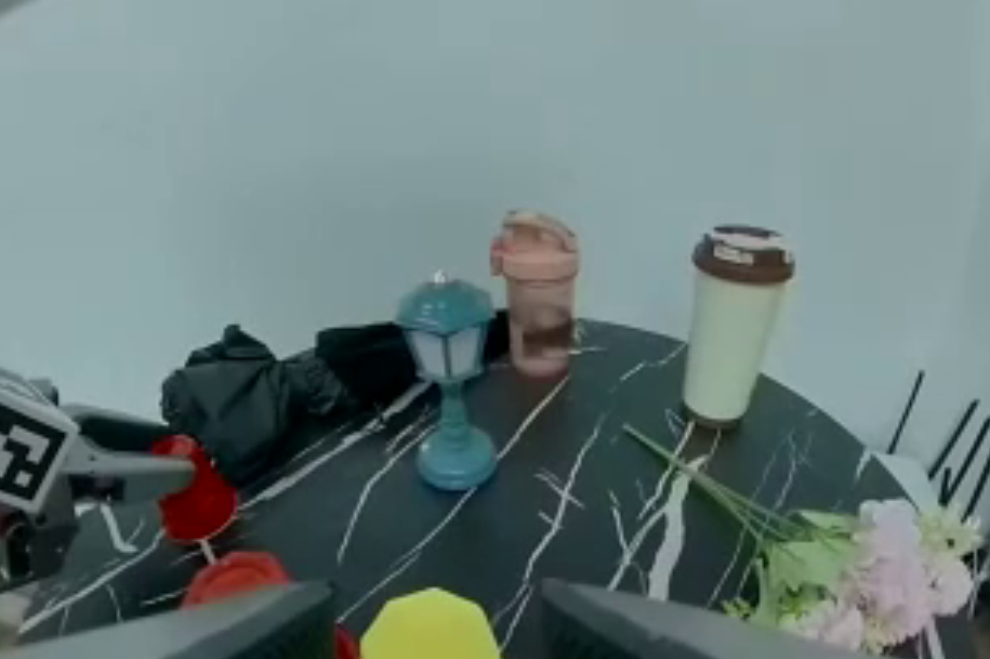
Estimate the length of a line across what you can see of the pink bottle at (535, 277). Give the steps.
Physical size ≈ 18.5 cm
Endpoints: (535, 215), (535, 374)
Apparent size = 374 − 215 = 159 px
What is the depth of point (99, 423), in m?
0.361
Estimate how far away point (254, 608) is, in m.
0.085
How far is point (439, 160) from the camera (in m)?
0.631
